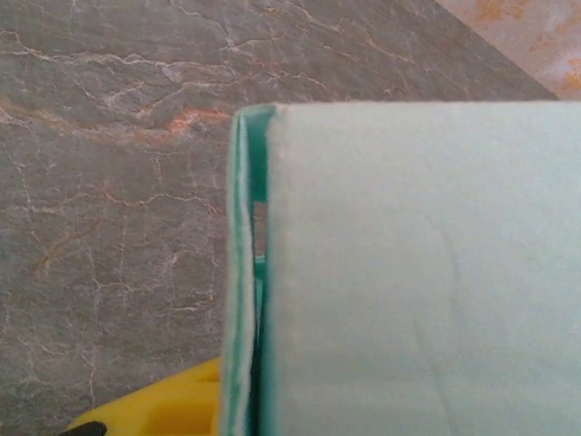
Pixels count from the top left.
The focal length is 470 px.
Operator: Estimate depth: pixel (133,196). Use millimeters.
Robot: 175 mm.
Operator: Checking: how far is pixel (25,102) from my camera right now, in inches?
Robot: 6.4 in.
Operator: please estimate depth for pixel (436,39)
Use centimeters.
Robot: 40.3 cm.
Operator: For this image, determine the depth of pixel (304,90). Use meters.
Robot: 0.264 m.
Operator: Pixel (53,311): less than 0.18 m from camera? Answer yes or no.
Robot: Yes.
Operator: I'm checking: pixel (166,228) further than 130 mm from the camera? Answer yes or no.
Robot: Yes.
